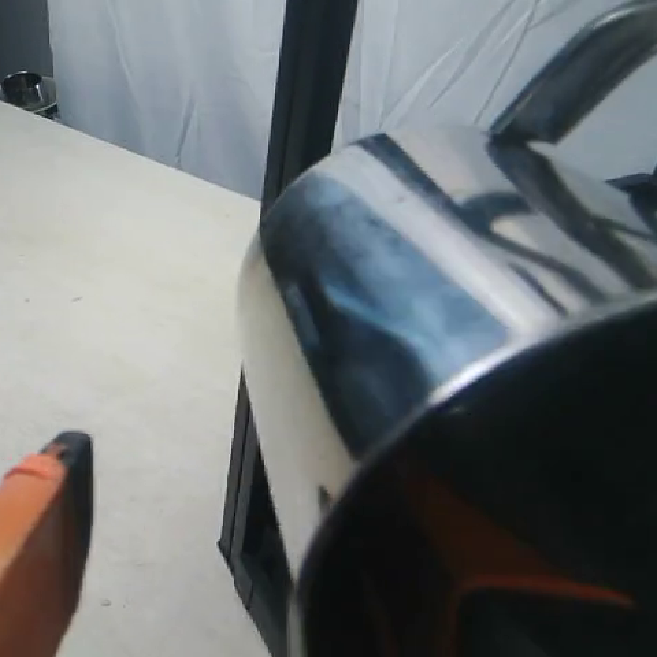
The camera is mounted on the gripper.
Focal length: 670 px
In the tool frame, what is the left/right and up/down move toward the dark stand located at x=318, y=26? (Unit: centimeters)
Right by 2.6 centimeters, up by 7.8 centimeters
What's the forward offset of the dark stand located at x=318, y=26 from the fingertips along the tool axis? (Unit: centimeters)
10.0 centimeters
